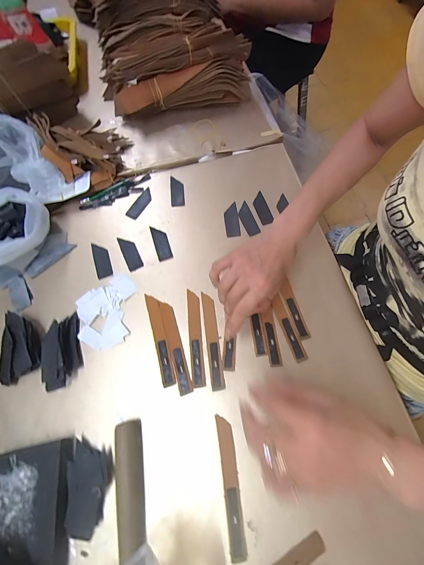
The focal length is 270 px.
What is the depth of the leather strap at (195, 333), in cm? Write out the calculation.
Opposite edges: (192, 292), (199, 387)
True size ≈ 13.0 cm
Apparent size = √((199 − 192)² + (387 − 292)²) = 95 px
Depth = focal length × true size / apparent size = 270 × 13.0 / 95 = 36.9 cm
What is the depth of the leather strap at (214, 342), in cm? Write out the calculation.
Opposite edges: (206, 294), (219, 390)
True size ≈ 13.1 cm
Apparent size = √((219 − 206)² + (390 − 294)²) = 97 px
Depth = focal length × true size / apparent size = 270 × 13.1 / 97 = 36.5 cm
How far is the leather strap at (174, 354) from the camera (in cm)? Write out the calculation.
Opposite edges: (164, 302), (186, 394)
True size ≈ 12.5 cm
Apparent size = √((186 − 164)² + (394 − 302)²) = 95 px
Depth = focal length × true size / apparent size = 270 × 12.5 / 95 = 35.5 cm
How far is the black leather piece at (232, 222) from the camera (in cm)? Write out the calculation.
Opposite edges: (233, 202), (237, 236)
True size ≈ 5.7 cm
Apparent size = √((237 − 233)² + (236 − 202)²) = 34 px
Depth = focal length × true size / apparent size = 270 × 5.7 / 34 = 45.3 cm
